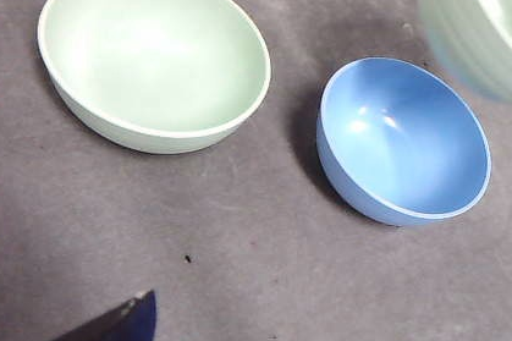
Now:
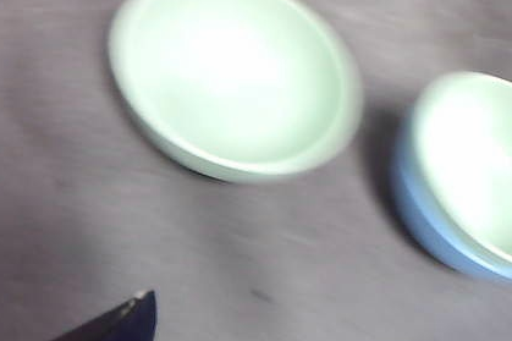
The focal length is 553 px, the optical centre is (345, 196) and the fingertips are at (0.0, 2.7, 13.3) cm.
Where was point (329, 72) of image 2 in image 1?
[253, 50]
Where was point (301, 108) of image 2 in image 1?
[228, 84]
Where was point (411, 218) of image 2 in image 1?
[336, 180]
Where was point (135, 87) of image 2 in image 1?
[66, 73]
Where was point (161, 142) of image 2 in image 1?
[93, 121]
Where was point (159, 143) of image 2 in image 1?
[90, 122]
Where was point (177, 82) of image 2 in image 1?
[108, 67]
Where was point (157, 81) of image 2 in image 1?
[87, 65]
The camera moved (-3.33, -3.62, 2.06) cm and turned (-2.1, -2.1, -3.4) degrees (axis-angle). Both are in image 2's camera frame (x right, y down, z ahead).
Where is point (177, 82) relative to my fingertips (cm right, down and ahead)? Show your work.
Match in image 1: (108, 67)
Lens distortion: small
Without the rotation = (108, 67) rotated by (2.1, 2.1, 3.4) degrees = (138, 34)
Shift in y = 34 − 82 = -48 px
Pixels from centre = 34 − 196 = -162 px
Depth = (focal length × move down − pixels from centre × move ahead) ÷ shift = (553 × (-3.62) − (-162) × 2.06) ÷ (-48) = (-2001.86 − (-333.72)) ÷ (-48) = -1668.14 ÷ (-48) = 34.8 cm
Right of the camera = (x − centre x) × depth ÷ focal length = (177 − 345) × 34.8 ÷ 553 = -10.6 cm
Down from the camera = (y − centre y) × depth ÷ focal length = (82 − 196) × 34.8 ÷ 553 = -7.2 cm
From the fingertips = (right, down, depth) − fingertips = (-10.6, -7.2, 34.8) − (0.0, 2.7, 13.3) = (-10.6, -9.9, 21.5) cm
Would the fingertips close on that exact spot? no
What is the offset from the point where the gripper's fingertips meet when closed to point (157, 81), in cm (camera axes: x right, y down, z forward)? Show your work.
Match in image 1: (87, 65)
Lens distortion: small
Without the rotation = (87, 65) rotated by (2.1, 2.1, 3.4) degrees = (118, 31)
Shift in y = 31 − 81 = -50 px
Pixels from centre = 31 − 196 = -165 px
Depth = (focal length × move down − pixels from centre × move ahead) ÷ shift = (553 × (-3.62) − (-165) × 2.06) ÷ (-50) = (-2001.86 − (-339.9)) ÷ (-50) = -1661.96 ÷ (-50) = 33.2 cm
Right of the camera = (x − centre x) × depth ÷ focal length = (157 − 345) × 33.2 ÷ 553 = -11.3 cm
Down from the camera = (y − centre y) × depth ÷ focal length = (81 − 196) × 33.2 ÷ 553 = -6.9 cm
From the fingertips = (right, down, depth) − fingertips = (-11.3, -6.9, 33.2) − (0.0, 2.7, 13.3) = (-11.3, -9.6, 19.9) cm
Would the fingertips close on that exact spot? no
